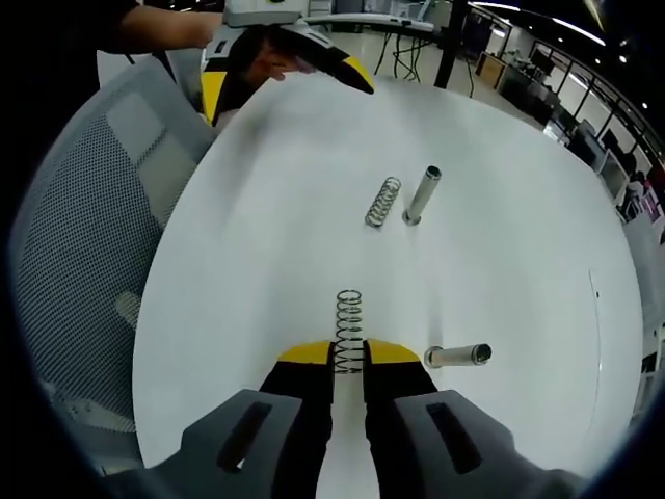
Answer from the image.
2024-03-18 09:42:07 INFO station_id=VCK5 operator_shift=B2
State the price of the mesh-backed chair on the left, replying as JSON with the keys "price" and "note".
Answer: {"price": null, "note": "The photo can't show what the chair cost."}
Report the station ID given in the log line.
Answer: The station ID in the log line is VCK5.
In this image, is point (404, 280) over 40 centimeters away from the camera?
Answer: nope
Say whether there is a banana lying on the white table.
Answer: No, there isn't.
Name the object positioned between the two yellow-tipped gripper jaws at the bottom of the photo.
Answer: It is a coiled metal spring.
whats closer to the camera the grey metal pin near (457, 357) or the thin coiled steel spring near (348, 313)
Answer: the grey metal pin
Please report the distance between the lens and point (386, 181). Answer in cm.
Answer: 19.8 centimeters
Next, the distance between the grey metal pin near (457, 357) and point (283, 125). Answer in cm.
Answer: 30.3 centimeters
